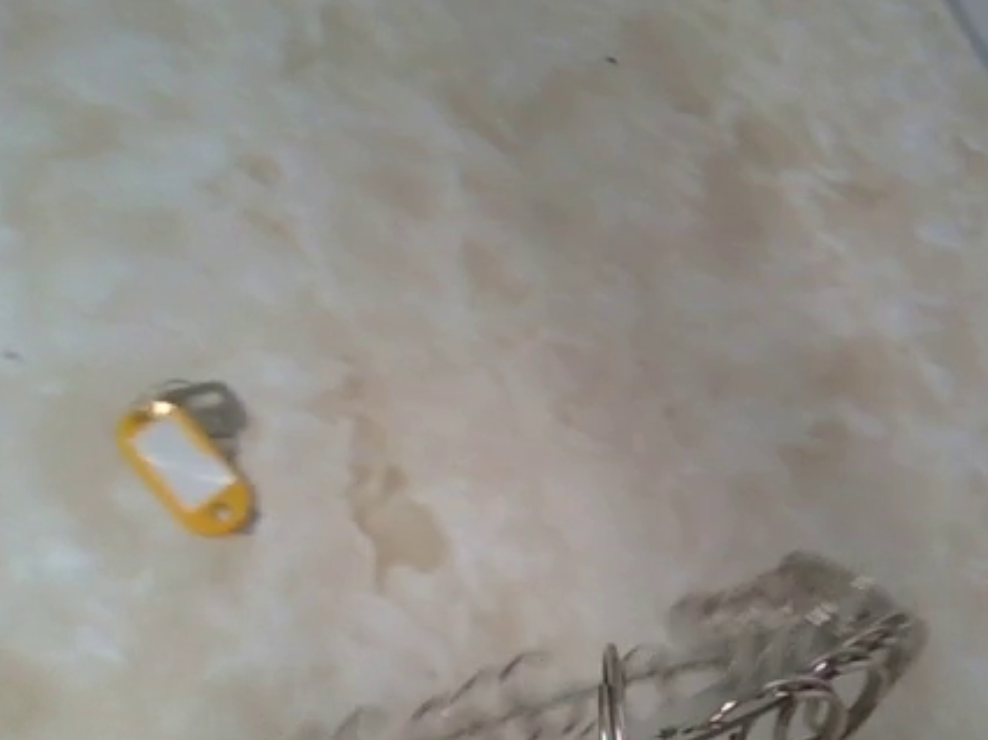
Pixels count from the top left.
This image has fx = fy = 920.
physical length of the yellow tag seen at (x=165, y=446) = 2 in
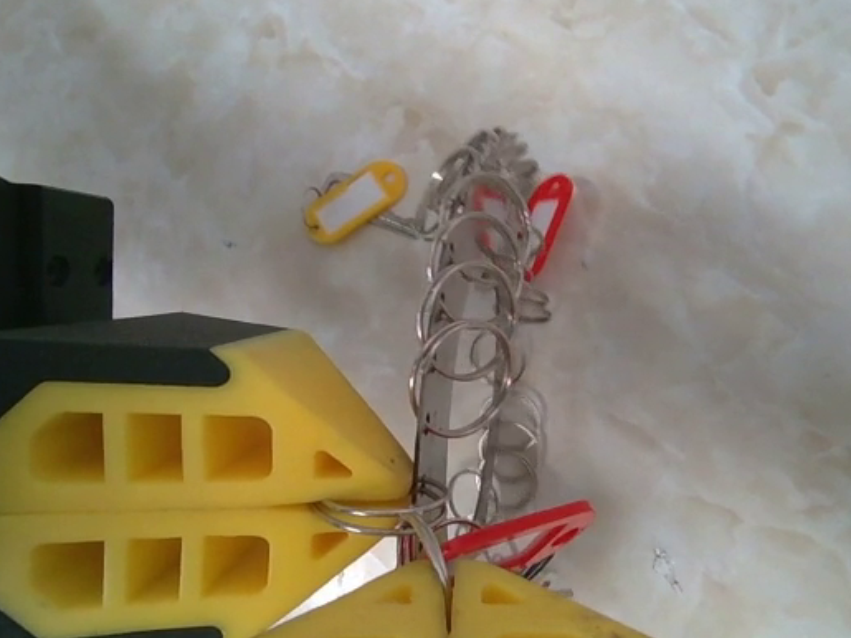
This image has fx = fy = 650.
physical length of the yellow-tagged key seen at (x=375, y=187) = 2 in
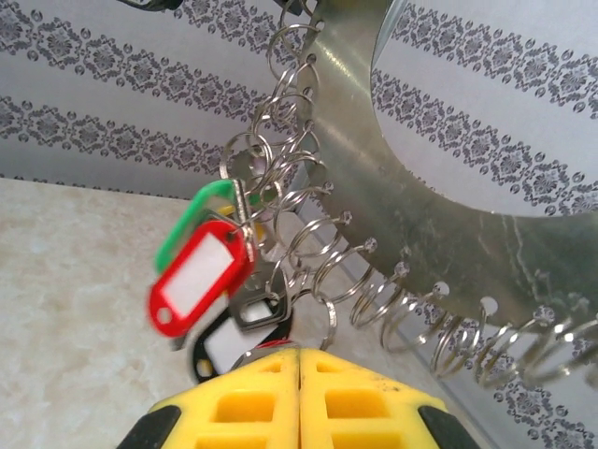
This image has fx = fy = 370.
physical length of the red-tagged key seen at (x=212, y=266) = 2 in
